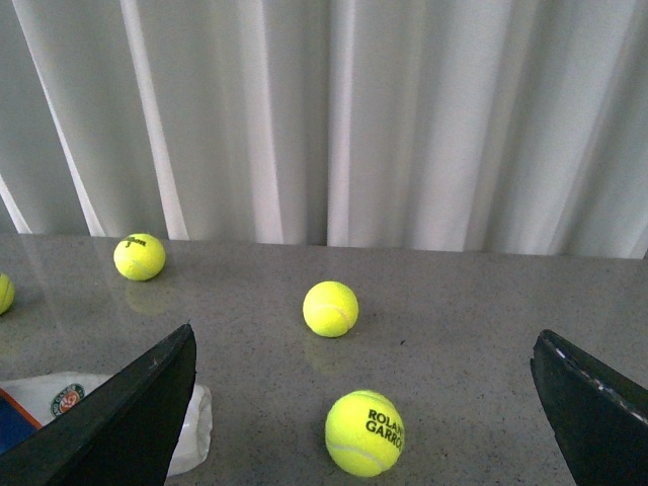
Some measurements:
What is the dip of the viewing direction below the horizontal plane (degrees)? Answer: 29°
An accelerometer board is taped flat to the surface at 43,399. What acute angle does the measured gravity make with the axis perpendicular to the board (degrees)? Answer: 18°
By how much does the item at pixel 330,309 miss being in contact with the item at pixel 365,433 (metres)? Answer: 0.13 meters
